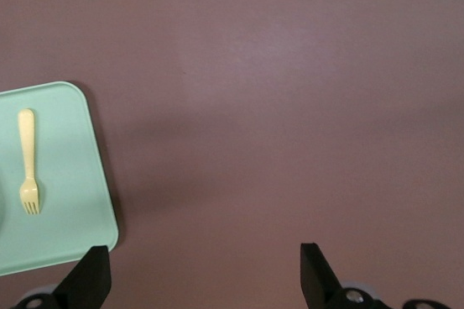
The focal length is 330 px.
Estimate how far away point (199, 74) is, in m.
0.47
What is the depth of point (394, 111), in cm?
49.3
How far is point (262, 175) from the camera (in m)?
0.50
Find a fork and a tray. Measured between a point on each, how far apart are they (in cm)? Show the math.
Fork: pixel (28, 161), depth ≈ 47.2 cm
Tray: pixel (73, 204), depth ≈ 48.6 cm
Gap across the image ≈ 8.8 cm
Depth gap = 48.6 - 47.2 = 1.4 cm
Total distance = √(gap across the image² + depth gap²) = √(8.8² + 1.4²) = 8.9 cm
